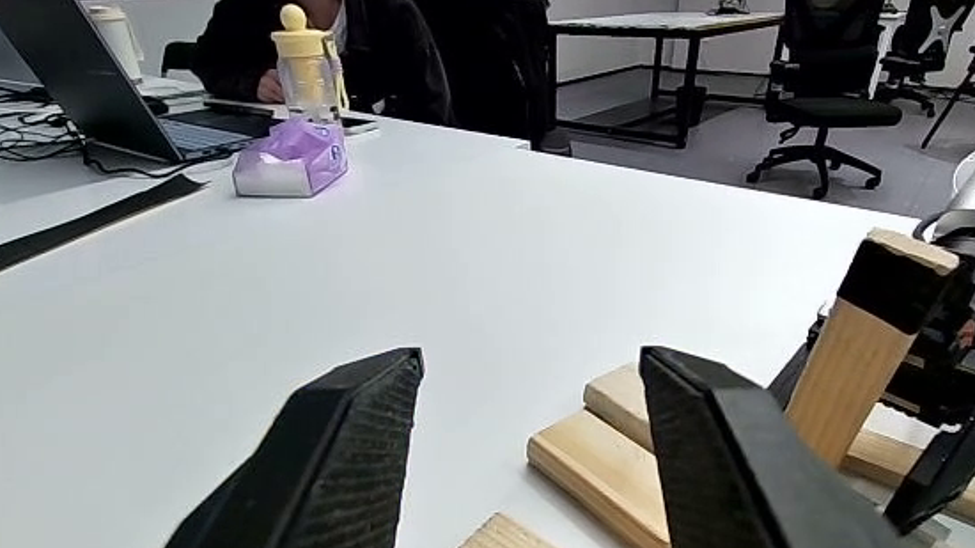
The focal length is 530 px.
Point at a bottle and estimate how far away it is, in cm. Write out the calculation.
Pixel: (307, 73)
Edges: (279, 69), (332, 59)
Size in pixels = √((332 − 279)² + (69 − 59)²) = 54 px
Physical size ≈ 7.5 cm
Distance from the camera = focal length × physical size / size in pixels = 530 × 7.5 / 54 = 73.6 cm
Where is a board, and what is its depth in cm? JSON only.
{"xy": [610, 476], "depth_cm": 23.9}
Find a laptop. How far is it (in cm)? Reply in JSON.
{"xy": [78, 52], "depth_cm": 68.5}
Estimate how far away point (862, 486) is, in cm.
25.9
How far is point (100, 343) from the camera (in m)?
0.373
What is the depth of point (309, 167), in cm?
61.7
